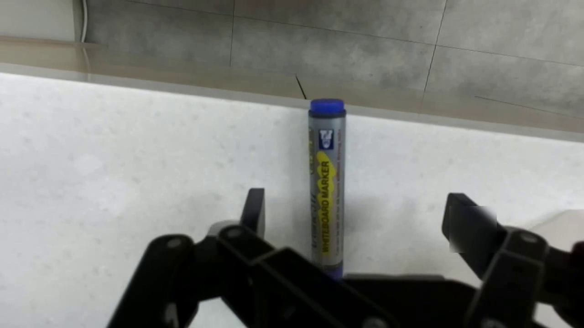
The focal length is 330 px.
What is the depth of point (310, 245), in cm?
20.1
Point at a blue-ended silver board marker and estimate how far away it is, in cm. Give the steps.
Pixel: (327, 113)
Opposite edges: (310, 188), (343, 189)
Size in the image = √((343 - 310)² + (189 - 188)²) = 33 px
Actual size ≈ 1.7 cm
Distance = focal length · actual size / size in the image = 330 · 1.7 / 33 = 17.0 cm
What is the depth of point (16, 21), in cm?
69.5
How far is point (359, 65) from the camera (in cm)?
102.8
